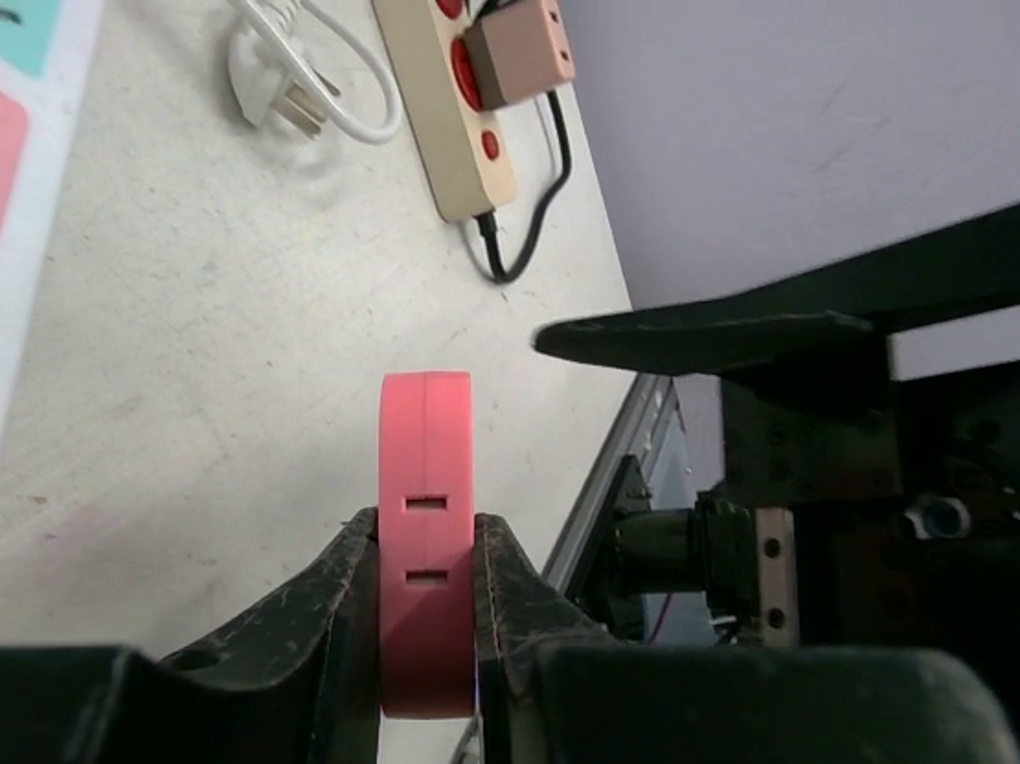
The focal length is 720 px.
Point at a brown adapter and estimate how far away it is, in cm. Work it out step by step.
Location: (521, 56)
Opposite edges: (473, 65), (566, 36)
Size in the image = sqrt((566 - 473)**2 + (65 - 36)**2) = 97 px
Physical size ~ 4.7 cm
Distance = focal length * physical size / size in the image = 720 * 4.7 / 97 = 34.9 cm
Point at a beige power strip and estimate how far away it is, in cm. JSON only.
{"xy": [460, 138], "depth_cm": 36.1}
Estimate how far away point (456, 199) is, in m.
0.375
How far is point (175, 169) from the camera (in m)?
0.231
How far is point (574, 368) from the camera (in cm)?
53.5
